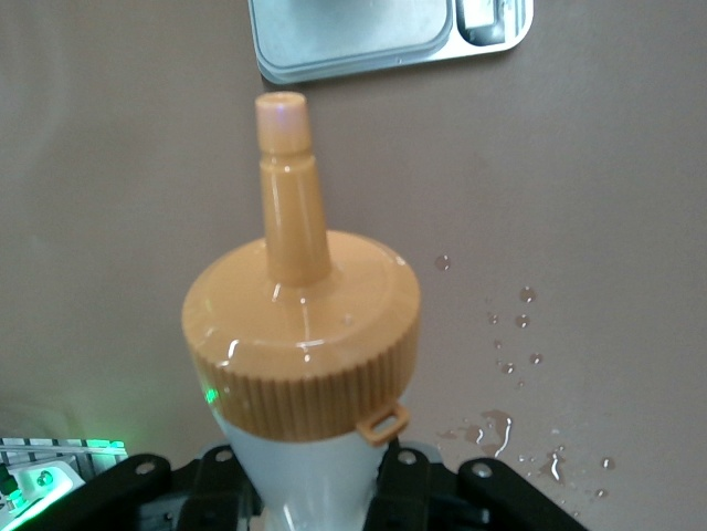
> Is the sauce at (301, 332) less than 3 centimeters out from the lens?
no
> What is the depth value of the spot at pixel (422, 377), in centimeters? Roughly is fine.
It's about 39 centimeters away.
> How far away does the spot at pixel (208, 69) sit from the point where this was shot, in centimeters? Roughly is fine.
I'd estimate 36 centimeters.
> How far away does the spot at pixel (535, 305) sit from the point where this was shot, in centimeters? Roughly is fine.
The depth is 36 centimeters.
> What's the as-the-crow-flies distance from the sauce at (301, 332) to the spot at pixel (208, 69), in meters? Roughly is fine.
0.36 meters or so.
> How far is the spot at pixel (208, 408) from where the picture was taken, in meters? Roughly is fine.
Estimated at 0.44 meters.
